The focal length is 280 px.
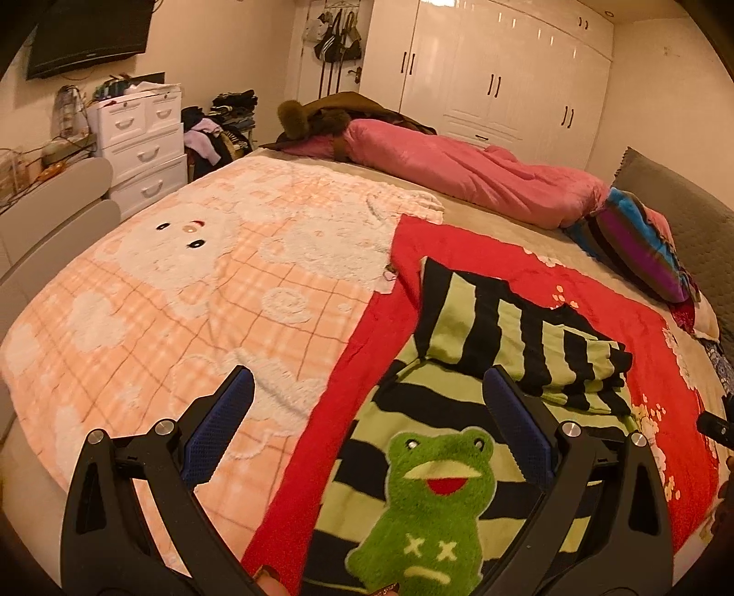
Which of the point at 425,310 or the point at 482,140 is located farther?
the point at 482,140

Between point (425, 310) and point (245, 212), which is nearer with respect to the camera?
point (425, 310)

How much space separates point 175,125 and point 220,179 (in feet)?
3.008

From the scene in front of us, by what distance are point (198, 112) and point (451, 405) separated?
1911 mm

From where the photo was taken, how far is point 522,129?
2040mm

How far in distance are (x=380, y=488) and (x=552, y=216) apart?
3.014ft

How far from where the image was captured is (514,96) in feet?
6.101

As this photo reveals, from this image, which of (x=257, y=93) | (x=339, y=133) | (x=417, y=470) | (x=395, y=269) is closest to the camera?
(x=417, y=470)

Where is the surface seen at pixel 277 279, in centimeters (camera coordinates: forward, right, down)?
(39.4, -12.9, -1.8)

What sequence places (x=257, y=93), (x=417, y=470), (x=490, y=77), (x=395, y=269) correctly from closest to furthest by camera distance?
(x=417, y=470), (x=395, y=269), (x=490, y=77), (x=257, y=93)

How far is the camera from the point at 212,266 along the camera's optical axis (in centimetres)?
39.0

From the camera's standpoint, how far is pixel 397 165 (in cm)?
86.8

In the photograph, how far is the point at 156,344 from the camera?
264mm

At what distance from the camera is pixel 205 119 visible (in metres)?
1.269

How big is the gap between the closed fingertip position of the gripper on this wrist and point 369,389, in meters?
0.147

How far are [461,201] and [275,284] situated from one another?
666mm

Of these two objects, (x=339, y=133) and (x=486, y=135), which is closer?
(x=339, y=133)

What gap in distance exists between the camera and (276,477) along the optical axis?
19.1 centimetres

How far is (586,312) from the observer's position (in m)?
0.445

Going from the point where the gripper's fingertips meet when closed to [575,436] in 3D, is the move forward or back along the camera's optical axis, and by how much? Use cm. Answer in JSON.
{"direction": "back", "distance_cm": 7.4}

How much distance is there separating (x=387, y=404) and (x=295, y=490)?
0.116 m

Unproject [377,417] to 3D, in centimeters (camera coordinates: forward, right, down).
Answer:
(23.5, 0.9, 11.2)

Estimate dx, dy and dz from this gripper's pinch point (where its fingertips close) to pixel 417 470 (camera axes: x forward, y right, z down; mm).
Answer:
(62, 41, 108)

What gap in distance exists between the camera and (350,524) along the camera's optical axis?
0.511 ft

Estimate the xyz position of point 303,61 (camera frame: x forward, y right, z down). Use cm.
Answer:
(238.5, -74.1, -265.7)

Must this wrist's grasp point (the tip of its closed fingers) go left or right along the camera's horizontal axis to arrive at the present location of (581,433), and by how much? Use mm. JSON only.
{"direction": "right", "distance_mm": 63}

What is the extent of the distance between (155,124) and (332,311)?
4.737 ft
